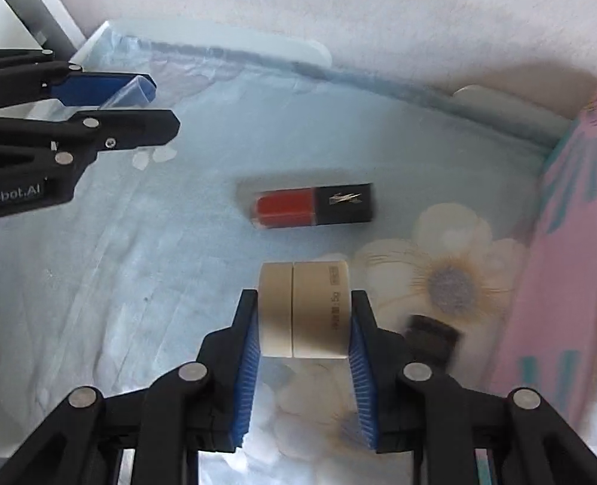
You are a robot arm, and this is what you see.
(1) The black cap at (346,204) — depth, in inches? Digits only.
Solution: 9.0
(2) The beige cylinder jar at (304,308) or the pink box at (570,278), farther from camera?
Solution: pink box
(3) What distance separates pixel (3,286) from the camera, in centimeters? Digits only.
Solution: 26.2
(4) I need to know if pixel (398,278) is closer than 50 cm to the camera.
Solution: Yes
